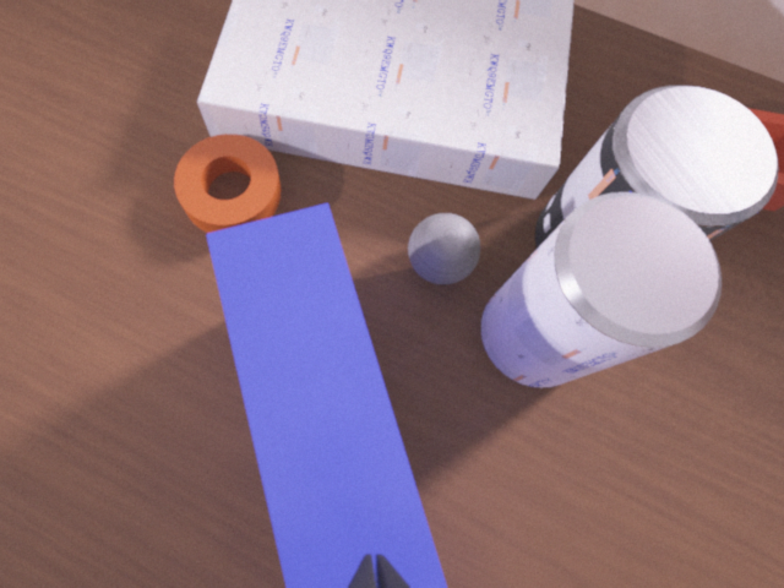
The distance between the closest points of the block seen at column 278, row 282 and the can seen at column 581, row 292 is 7.8 cm.
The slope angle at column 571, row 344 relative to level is 90 degrees.
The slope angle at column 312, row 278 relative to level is 0 degrees.
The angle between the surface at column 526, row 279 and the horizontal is 90 degrees.
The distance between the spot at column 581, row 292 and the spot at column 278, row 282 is 11.9 cm.
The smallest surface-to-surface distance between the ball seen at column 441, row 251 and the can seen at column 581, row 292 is 1.9 cm.
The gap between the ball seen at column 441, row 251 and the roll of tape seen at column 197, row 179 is 9.0 cm.
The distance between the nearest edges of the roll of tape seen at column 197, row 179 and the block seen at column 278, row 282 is 4.8 cm.
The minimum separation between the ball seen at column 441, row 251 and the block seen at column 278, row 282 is 4.9 cm.
